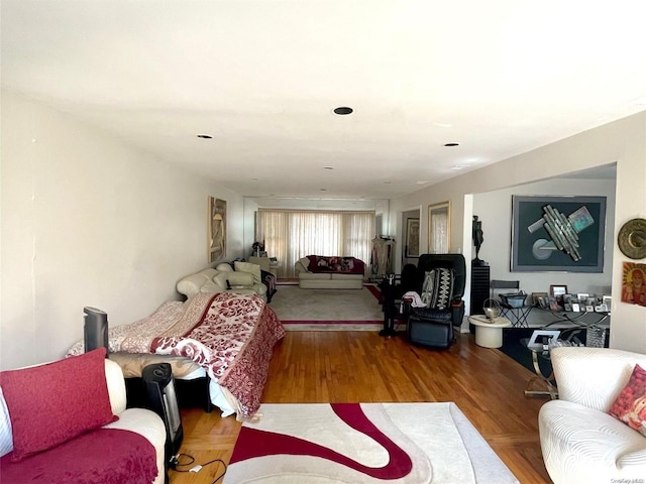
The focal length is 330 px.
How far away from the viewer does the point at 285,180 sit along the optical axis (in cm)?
568

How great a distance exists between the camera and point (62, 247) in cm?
236

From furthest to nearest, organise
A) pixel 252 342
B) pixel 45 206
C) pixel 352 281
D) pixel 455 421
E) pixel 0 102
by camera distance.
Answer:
pixel 352 281 > pixel 252 342 > pixel 455 421 > pixel 45 206 > pixel 0 102

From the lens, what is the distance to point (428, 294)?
179 inches

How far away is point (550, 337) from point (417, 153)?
2.24 meters

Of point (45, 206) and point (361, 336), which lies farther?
point (361, 336)

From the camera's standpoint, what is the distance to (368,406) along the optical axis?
2818 mm

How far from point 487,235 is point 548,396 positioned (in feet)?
9.02

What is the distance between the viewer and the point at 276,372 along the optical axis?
3.48 m

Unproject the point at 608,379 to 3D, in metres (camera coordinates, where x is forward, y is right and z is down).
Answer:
(2.01, 1.73, 0.83)

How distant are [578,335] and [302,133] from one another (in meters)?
3.76

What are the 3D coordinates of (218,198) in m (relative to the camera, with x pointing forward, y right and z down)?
(6.13, -1.93, -0.81)

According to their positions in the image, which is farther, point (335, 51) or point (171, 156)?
point (171, 156)

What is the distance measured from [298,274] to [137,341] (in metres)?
6.39

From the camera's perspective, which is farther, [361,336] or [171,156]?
[361,336]

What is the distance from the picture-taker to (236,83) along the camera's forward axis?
179cm

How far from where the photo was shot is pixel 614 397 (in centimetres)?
199

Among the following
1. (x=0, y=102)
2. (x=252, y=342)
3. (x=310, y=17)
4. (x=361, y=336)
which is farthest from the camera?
(x=361, y=336)

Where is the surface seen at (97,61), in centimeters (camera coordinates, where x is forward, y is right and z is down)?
(156, -106, -85)

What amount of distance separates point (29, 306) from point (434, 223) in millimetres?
5548

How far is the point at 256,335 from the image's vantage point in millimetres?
3416

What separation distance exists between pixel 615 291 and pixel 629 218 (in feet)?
1.74

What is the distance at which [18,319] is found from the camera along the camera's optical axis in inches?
78.7
